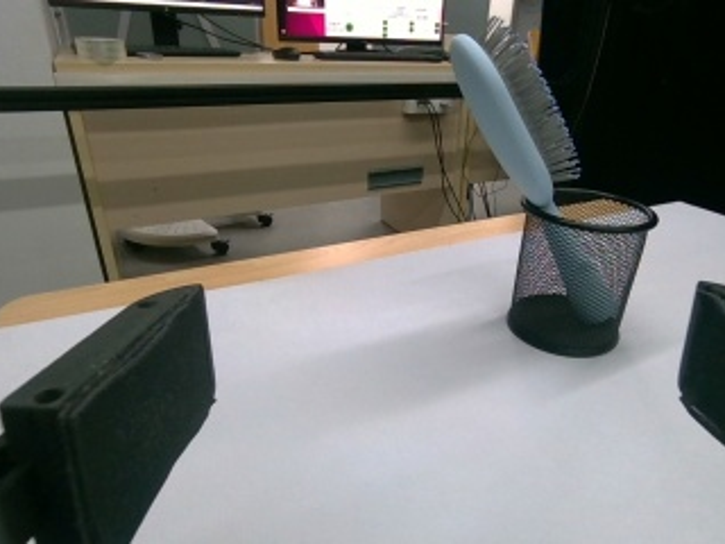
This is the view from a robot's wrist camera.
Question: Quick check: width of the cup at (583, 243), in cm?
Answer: Roughly 8 cm.

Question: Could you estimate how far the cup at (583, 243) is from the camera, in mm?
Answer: Roughly 311 mm.

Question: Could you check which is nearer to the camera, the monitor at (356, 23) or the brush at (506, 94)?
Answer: The brush.

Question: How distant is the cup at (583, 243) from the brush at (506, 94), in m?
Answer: Roughly 0.11 m.

